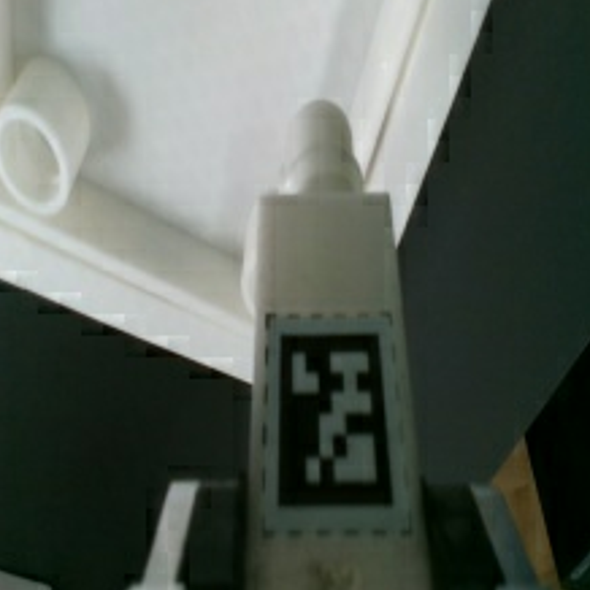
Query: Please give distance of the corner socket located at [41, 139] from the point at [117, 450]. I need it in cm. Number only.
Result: 16.2
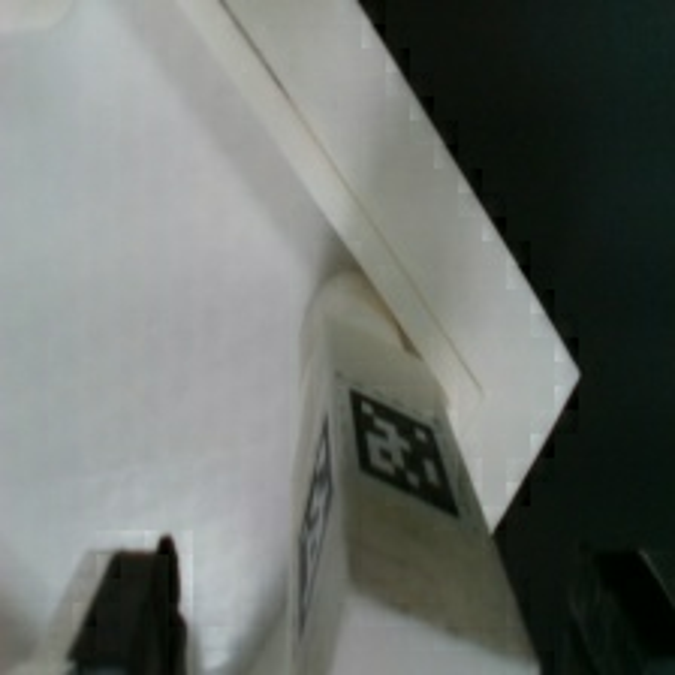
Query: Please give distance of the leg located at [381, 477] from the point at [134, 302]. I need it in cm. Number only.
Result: 9.8
